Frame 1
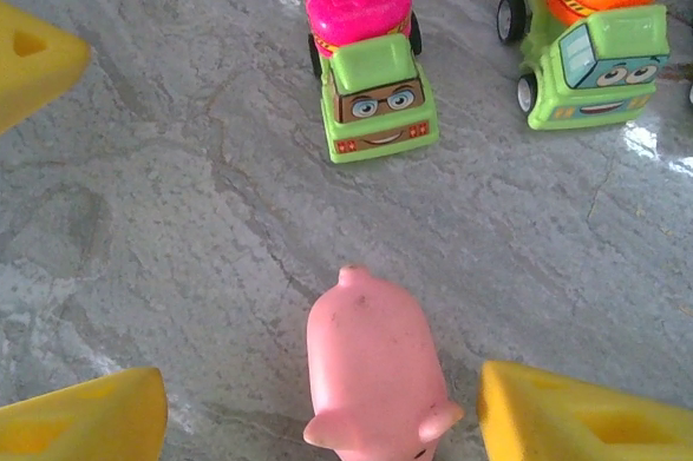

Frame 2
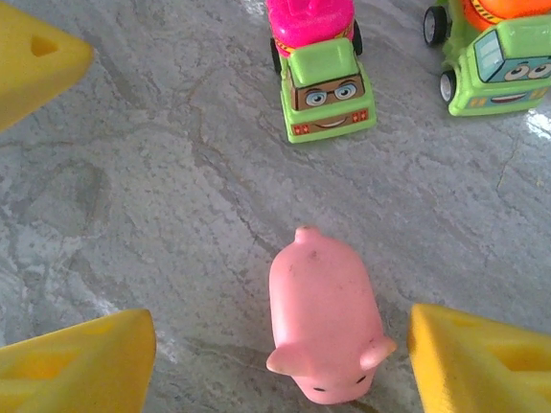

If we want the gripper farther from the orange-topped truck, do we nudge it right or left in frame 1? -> left
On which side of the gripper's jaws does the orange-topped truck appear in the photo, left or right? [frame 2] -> right
